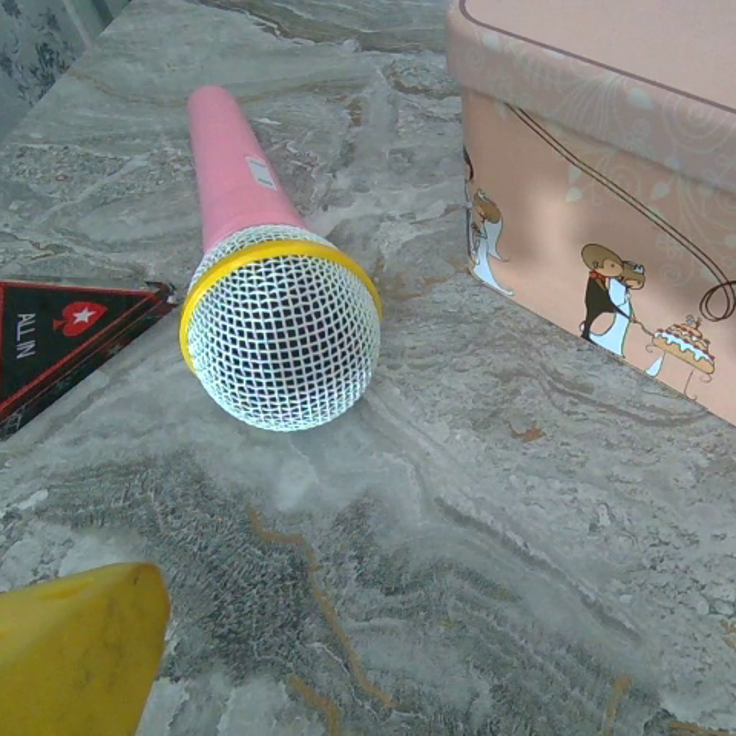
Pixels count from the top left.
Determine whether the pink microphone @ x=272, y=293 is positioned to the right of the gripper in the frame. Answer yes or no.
no
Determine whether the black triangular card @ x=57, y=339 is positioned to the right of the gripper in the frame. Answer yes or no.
no
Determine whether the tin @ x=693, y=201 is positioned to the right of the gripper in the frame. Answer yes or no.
yes
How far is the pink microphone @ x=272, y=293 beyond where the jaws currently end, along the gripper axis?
6.8cm
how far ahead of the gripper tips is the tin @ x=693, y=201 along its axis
6.3cm
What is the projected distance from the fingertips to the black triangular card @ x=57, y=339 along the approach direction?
10.5cm
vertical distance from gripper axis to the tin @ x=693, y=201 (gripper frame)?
up: 4.9cm
